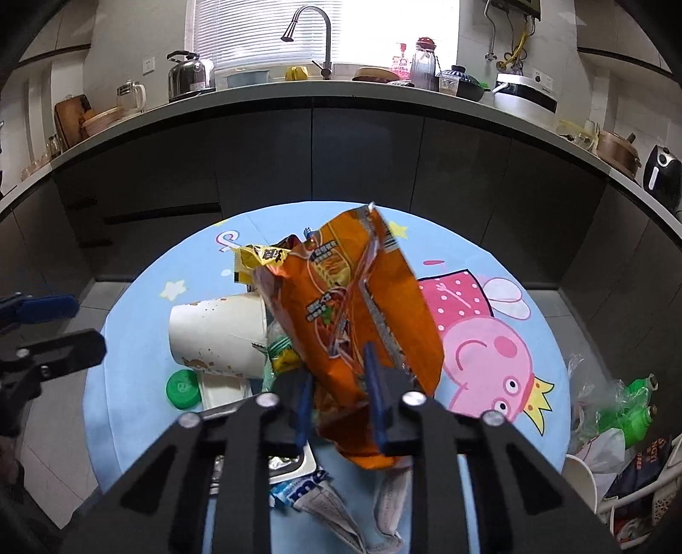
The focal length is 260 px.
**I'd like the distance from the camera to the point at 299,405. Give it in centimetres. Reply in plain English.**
The camera sees the point at 299,405 at a depth of 7.9 centimetres.

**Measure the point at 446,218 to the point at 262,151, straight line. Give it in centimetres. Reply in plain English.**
The actual distance between the point at 446,218 and the point at 262,151 is close to 67.3 centimetres.

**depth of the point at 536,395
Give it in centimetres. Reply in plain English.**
The point at 536,395 lies at roughly 18.5 centimetres from the camera.

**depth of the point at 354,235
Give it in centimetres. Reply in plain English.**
Looking through the camera, the point at 354,235 is about 11.9 centimetres away.

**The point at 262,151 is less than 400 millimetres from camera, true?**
No.

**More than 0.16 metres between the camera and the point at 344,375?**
No.

